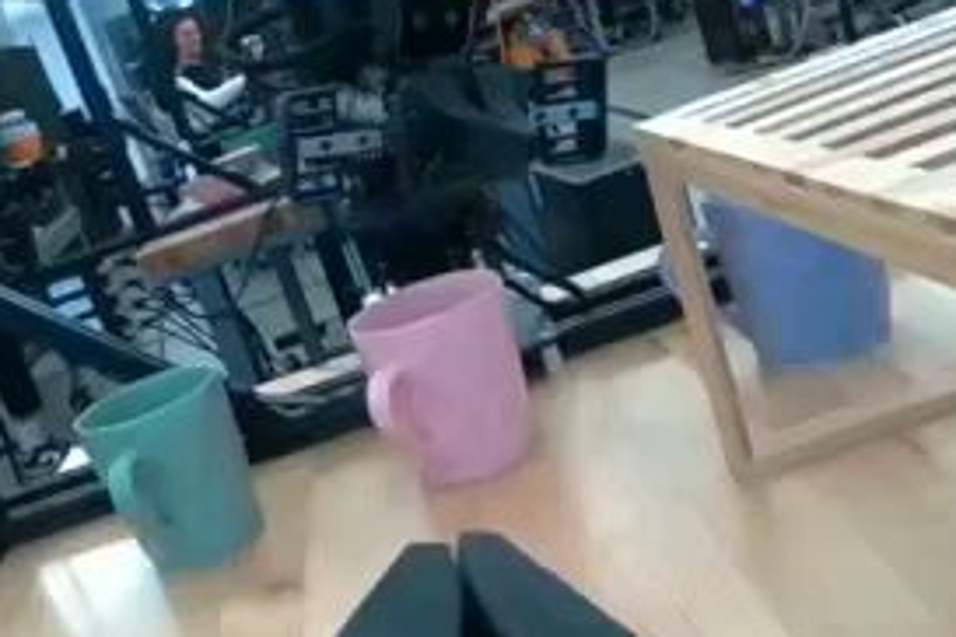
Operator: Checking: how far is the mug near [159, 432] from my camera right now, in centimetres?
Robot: 61.7 centimetres
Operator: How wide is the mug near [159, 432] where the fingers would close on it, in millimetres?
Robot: 80 millimetres
